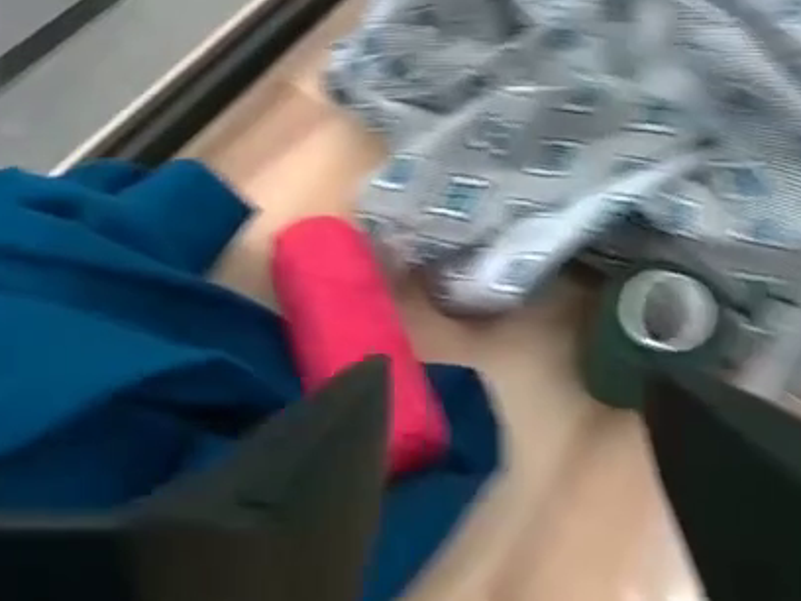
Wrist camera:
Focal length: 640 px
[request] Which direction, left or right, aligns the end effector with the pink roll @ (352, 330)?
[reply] From what I can see, left.
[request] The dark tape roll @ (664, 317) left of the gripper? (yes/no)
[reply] No.
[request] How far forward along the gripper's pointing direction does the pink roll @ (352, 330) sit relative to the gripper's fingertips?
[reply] 11.6 centimetres in the pointing direction.
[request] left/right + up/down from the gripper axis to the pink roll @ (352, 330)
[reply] Go 5.1 centimetres left and 4.8 centimetres down.
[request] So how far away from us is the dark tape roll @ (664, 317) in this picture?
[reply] About 23.3 centimetres.
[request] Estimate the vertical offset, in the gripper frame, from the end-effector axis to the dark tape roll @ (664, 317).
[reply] Move 4.2 centimetres down.
